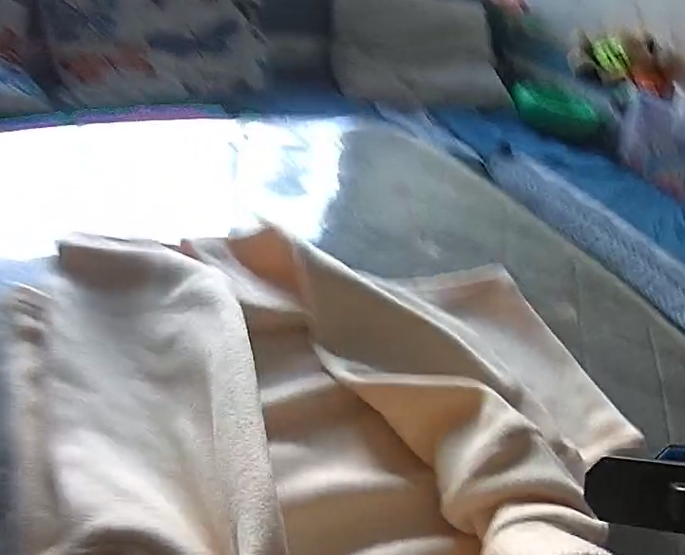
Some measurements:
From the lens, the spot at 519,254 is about 0.5 metres away.
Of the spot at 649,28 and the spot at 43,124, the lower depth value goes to the spot at 43,124.
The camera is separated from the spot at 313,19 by 2.1 metres.
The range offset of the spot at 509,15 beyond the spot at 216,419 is 2.2 metres.
